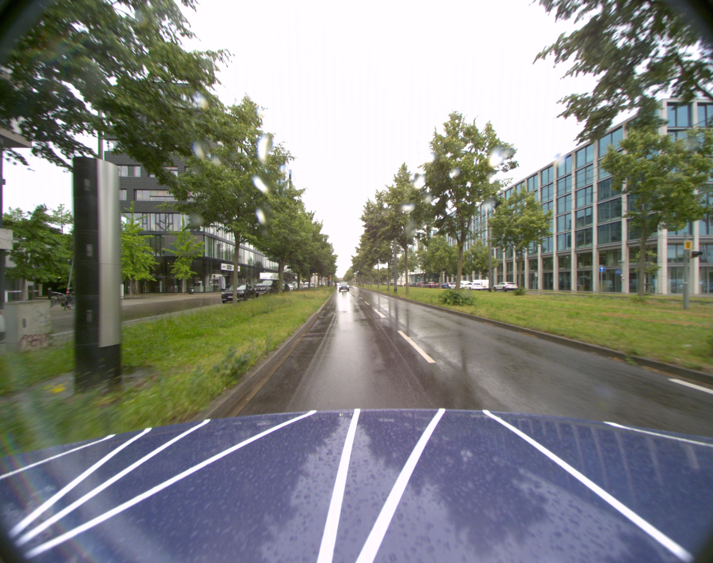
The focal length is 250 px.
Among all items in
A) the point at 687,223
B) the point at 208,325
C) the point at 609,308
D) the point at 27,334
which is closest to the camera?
the point at 27,334

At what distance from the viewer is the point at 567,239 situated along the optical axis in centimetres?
4601

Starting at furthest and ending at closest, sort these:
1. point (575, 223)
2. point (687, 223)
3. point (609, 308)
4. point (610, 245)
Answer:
point (575, 223)
point (610, 245)
point (609, 308)
point (687, 223)

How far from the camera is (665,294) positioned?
3189cm

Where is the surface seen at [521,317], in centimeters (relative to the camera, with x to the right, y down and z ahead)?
(764, 157, 1167)

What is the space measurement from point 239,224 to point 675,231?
21.9 meters

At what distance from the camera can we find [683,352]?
5.87 metres

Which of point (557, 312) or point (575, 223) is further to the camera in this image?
point (575, 223)

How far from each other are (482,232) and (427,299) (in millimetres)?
59188

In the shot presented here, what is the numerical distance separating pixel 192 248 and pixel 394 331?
105ft

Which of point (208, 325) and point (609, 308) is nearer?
point (208, 325)

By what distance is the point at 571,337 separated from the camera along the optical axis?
7.11 m

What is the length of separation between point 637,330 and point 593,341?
342cm

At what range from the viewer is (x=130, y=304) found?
18.9m

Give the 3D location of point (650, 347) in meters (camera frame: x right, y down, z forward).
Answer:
(7.15, 1.56, 6.12)

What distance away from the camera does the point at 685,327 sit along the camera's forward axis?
8.92 meters

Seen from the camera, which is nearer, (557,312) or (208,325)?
(208,325)

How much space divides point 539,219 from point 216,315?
25.0 m

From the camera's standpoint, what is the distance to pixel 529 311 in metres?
13.8

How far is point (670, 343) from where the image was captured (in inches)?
260

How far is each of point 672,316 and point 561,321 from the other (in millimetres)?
7319

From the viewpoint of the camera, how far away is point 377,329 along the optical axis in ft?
30.5

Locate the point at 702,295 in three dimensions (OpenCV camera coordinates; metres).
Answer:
(54.17, 1.68, 39.40)
